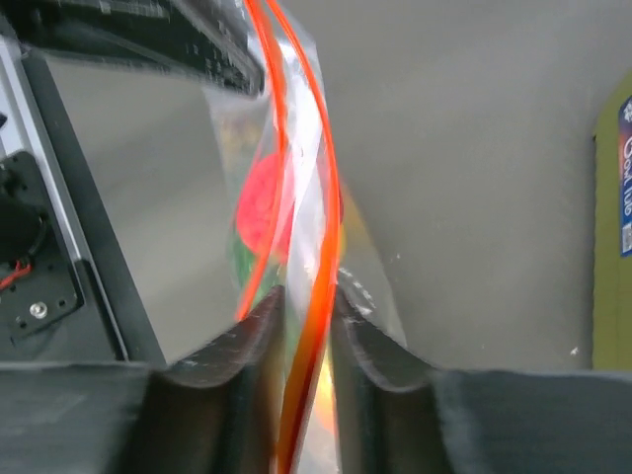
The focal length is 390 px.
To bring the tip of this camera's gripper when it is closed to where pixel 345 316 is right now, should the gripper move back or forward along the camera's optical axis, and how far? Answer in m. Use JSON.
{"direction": "back", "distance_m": 0.041}

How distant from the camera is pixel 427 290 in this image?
13.05 inches

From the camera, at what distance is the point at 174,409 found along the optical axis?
34mm

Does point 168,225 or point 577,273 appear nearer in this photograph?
point 577,273

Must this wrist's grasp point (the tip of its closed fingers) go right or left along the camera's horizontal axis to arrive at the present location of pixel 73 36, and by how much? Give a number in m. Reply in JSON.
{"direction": "left", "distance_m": 0.079}

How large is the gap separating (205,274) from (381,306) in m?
0.164

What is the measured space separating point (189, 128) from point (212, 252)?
142mm

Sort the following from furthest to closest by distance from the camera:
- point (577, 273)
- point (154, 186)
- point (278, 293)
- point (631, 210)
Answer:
point (154, 186) > point (577, 273) > point (631, 210) > point (278, 293)

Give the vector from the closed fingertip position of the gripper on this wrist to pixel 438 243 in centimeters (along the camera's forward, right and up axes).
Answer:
(19.3, 11.3, 1.7)

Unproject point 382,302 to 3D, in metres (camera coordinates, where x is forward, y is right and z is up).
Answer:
(0.334, 0.057, -0.054)

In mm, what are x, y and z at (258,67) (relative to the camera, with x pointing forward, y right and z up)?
(140, -21, 63)

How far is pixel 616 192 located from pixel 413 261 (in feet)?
0.513

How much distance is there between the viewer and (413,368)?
7.4 centimetres

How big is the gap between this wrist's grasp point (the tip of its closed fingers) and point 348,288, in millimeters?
196

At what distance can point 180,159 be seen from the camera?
40.1 cm

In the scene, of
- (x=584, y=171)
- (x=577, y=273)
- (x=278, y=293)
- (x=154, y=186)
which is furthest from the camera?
(x=154, y=186)

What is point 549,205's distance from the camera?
339 mm

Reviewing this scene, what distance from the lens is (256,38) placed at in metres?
0.139

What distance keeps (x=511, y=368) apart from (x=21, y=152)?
1.734 ft

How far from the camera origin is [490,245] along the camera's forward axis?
0.336 m

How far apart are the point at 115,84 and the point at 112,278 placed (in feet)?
0.752

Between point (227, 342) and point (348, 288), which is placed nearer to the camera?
point (227, 342)

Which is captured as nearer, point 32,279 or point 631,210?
point 631,210

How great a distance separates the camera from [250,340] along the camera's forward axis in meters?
0.091

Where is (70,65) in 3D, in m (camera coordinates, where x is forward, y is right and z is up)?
(0.459, -0.294, 0.209)

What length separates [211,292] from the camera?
35.5 centimetres

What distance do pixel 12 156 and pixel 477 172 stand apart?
0.485 meters
